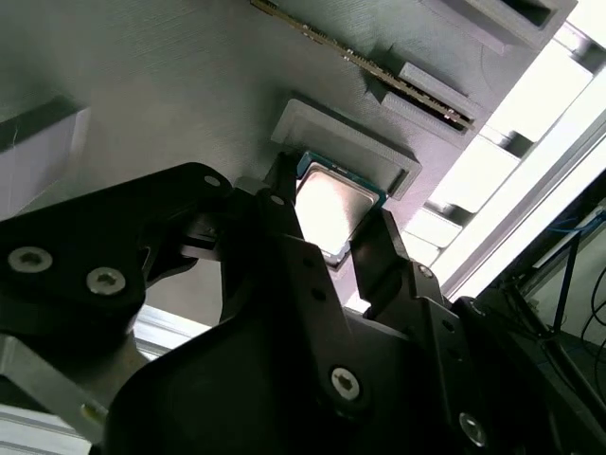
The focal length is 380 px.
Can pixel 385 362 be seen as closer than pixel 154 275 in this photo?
Yes

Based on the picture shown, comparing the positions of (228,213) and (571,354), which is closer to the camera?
(228,213)

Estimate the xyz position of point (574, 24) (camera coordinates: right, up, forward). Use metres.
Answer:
(0.100, 0.074, 0.137)

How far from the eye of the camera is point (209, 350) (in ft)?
0.222

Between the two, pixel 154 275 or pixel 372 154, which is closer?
pixel 154 275

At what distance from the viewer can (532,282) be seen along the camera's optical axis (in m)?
1.157

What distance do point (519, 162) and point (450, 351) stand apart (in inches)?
4.63

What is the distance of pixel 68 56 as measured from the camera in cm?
13.5

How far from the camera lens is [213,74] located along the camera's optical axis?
0.455ft

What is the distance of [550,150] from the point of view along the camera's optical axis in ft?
0.537

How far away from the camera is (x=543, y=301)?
117.6 centimetres

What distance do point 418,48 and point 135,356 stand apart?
0.432ft

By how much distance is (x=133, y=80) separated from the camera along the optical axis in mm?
139

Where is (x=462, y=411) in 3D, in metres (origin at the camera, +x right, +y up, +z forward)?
(0.030, -0.035, 0.070)

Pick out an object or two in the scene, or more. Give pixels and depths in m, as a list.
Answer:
- cpu [331, 203]: 0.149 m

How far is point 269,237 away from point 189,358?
0.039 m

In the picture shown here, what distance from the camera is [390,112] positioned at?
0.146 m

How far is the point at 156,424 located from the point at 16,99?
0.148 m
